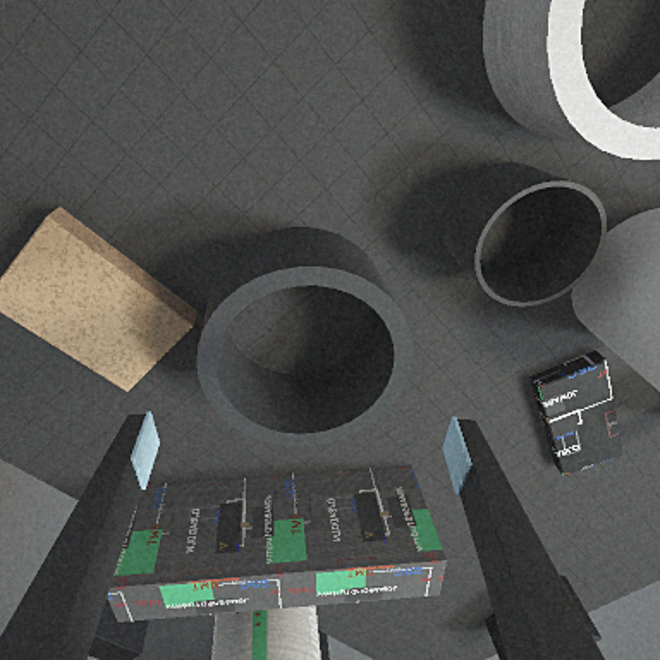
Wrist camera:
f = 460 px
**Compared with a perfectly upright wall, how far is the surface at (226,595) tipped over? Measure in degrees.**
90°

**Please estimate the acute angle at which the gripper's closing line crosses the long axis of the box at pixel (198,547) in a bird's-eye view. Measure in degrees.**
2°

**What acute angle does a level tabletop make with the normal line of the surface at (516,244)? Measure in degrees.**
89°

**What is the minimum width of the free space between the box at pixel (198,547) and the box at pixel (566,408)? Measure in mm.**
84 mm

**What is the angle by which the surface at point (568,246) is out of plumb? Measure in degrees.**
0°

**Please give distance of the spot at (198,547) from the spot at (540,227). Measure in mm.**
241 mm

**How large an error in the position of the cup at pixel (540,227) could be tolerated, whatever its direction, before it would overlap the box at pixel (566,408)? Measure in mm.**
75 mm

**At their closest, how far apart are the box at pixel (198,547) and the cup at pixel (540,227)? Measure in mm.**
136 mm

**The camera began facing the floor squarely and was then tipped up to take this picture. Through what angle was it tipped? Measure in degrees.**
31°

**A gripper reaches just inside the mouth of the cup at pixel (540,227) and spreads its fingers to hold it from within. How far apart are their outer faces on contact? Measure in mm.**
49 mm

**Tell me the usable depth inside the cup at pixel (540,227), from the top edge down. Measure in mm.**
37 mm

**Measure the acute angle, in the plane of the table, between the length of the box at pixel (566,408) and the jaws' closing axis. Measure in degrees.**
63°

